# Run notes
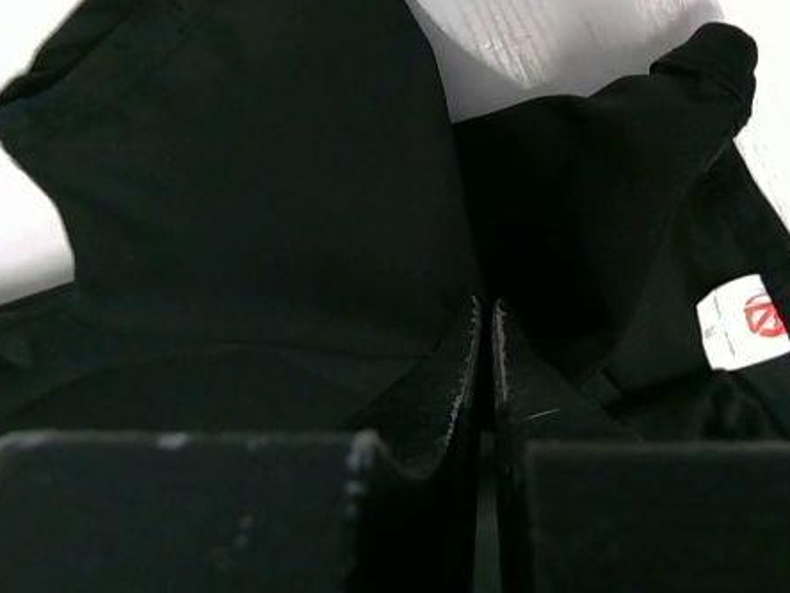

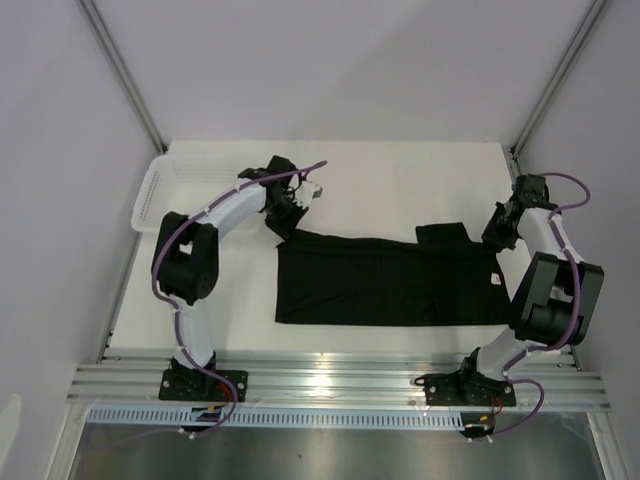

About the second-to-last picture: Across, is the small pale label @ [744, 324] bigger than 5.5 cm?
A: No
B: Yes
A: No
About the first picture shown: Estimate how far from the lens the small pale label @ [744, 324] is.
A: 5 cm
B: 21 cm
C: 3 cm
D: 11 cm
B: 21 cm
